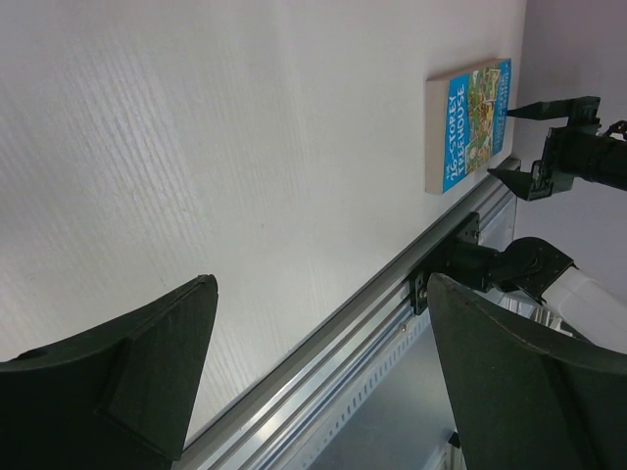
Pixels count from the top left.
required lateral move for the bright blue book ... right
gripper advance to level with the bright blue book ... 32 cm
